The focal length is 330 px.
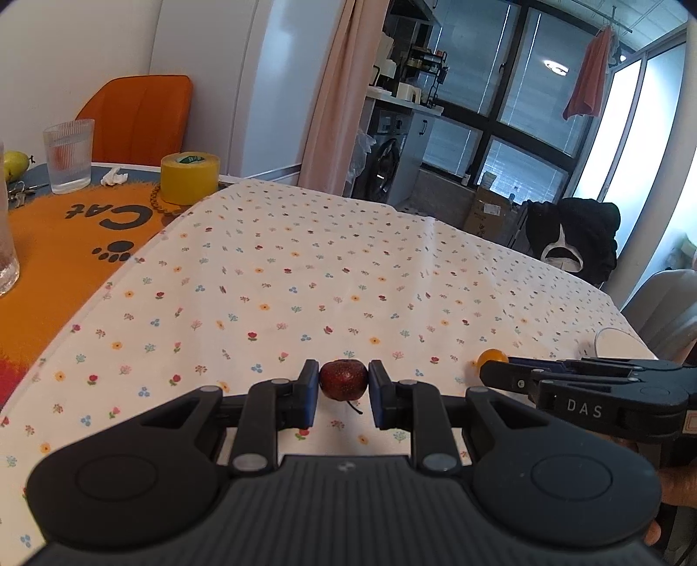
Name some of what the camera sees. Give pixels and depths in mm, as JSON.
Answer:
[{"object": "tablecloth", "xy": [305, 279], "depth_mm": 285}, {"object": "red fruit", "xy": [343, 384], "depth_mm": 135}]

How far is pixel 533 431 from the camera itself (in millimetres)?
63

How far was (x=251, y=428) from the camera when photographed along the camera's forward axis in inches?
2.87

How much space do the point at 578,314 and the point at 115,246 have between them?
1.901 ft

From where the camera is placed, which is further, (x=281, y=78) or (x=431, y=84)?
(x=431, y=84)

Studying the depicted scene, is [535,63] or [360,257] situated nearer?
[360,257]

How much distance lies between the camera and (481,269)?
14.90 inches

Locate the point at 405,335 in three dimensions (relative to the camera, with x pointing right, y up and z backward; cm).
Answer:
(4.6, -3.5, -25.0)

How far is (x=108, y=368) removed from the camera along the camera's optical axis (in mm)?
156

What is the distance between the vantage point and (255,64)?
66.7 cm

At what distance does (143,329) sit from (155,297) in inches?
1.33

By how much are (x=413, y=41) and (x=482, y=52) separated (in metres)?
0.601

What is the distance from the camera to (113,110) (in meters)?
0.706

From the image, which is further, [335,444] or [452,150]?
[452,150]

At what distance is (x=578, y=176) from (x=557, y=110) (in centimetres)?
57.7

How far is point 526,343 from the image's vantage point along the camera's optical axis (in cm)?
28.9

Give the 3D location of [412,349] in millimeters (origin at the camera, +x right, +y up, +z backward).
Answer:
(51, -44, -242)

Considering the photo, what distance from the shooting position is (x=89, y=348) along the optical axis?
161 millimetres
